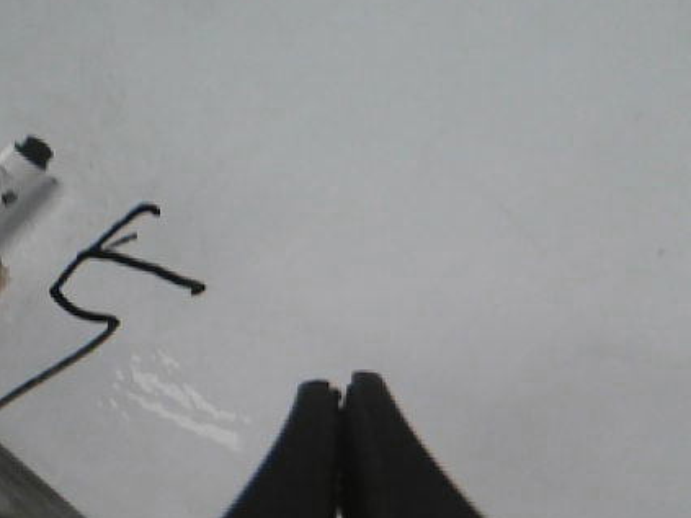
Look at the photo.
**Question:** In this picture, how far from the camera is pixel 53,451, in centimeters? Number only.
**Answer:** 29.3

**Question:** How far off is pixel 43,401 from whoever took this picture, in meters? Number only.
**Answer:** 0.303

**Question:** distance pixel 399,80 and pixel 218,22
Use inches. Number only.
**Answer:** 3.7

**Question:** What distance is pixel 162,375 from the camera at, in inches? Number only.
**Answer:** 11.3

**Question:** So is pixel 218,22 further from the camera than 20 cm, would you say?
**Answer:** Yep

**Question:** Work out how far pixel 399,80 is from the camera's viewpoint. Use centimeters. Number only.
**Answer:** 29.0

